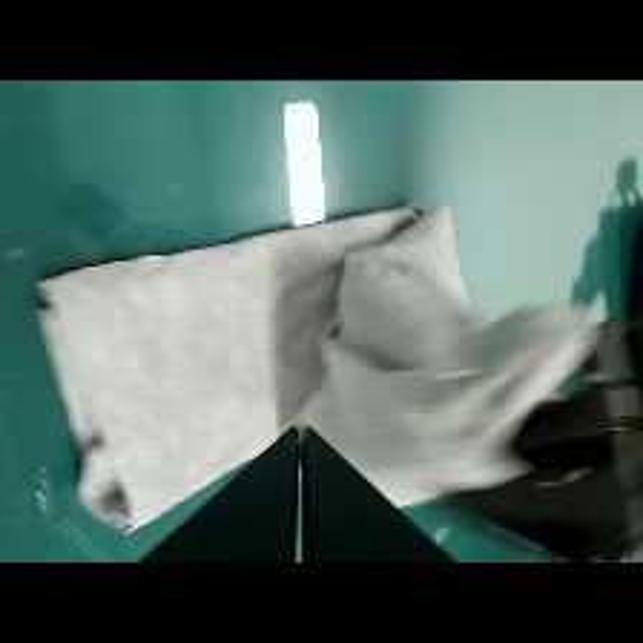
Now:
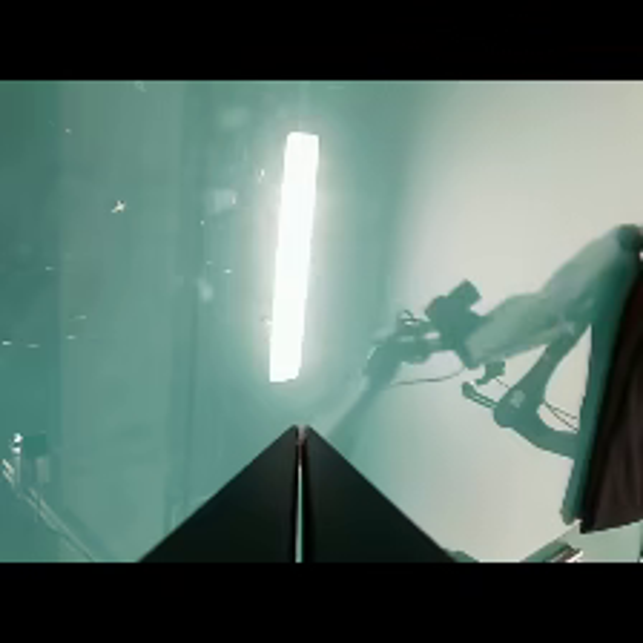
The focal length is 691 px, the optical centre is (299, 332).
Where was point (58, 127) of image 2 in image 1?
out of view
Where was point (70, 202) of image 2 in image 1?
out of view
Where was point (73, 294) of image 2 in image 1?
out of view
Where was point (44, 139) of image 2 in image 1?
out of view
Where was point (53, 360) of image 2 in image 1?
out of view
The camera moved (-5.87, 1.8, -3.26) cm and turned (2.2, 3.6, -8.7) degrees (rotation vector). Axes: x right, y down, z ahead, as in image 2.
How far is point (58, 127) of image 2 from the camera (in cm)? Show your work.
Same point in image 1: out of view, so can't triangulate
Estimated depth: about 34.1 cm
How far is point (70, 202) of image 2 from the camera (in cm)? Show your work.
Same point in image 1: out of view, so can't triangulate
Estimated depth: about 35.4 cm
